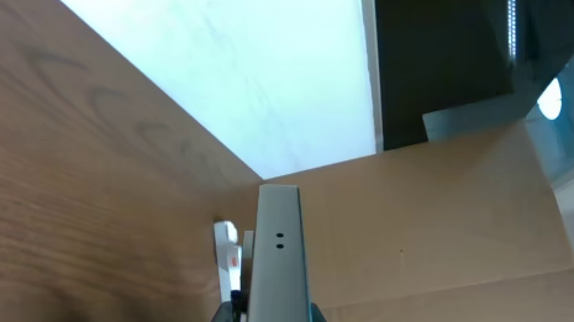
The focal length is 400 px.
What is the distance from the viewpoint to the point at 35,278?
359 millimetres

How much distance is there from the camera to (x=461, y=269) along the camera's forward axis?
1019 millimetres

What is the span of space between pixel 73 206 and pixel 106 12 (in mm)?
262

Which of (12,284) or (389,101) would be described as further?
(389,101)

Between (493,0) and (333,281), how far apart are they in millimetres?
757

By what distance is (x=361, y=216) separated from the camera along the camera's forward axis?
113.4 cm

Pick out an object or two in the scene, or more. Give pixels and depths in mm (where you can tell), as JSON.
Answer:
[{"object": "socket", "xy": [227, 255], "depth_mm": 760}, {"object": "phone", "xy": [278, 267]}]

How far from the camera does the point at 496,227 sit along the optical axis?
3.375ft

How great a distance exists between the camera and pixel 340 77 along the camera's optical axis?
2.563 feet

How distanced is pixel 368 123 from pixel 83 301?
0.771 m

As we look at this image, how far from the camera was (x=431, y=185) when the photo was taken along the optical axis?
1.112 m

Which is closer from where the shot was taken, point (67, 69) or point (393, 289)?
point (67, 69)

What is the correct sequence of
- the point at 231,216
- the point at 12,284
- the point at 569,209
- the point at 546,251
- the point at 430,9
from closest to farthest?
the point at 12,284 → the point at 430,9 → the point at 231,216 → the point at 546,251 → the point at 569,209

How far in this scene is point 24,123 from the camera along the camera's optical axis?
15.39 inches

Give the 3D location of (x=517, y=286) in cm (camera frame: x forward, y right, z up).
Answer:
(97.2, 56.8, -31.0)

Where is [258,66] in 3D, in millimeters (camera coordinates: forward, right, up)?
(702, -49, 163)

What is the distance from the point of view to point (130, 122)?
1.926 feet

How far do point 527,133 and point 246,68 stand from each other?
0.815 m
